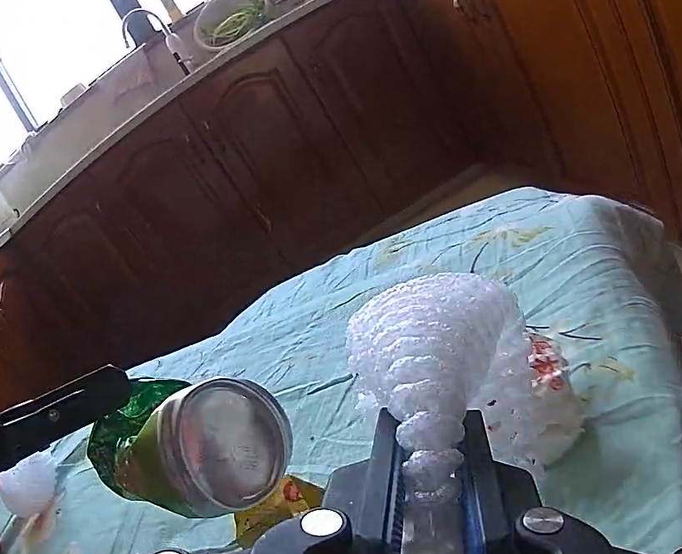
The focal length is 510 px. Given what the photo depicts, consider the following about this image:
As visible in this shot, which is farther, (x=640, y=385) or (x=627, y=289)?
(x=627, y=289)

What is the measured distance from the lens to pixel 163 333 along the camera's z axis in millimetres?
1631

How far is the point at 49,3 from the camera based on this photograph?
176.4cm

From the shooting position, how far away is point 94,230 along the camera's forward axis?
147.6cm

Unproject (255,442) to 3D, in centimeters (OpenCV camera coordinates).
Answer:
(-3.0, 5.6, 16.8)

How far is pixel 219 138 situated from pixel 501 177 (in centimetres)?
86.0

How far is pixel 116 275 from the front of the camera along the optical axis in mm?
1539

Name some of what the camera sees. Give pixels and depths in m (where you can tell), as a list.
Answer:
- yellow wrapper scrap (271, 507)
- small white foam-net ball (26, 484)
- crumpled white-and-red plastic bag (558, 419): 0.203 m

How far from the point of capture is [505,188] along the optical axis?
1.431 metres

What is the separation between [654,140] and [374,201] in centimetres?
98.9

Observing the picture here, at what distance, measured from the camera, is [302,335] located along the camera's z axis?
44.6cm

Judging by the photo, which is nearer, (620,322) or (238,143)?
(620,322)

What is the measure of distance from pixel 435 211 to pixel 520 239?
1241mm

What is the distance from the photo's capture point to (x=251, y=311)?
709 millimetres

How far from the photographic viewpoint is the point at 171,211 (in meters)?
1.508

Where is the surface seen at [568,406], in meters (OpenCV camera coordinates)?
(0.099, 0.058, 0.204)

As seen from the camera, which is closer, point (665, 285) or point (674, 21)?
point (665, 285)

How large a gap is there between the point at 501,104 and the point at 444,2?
11.89 inches
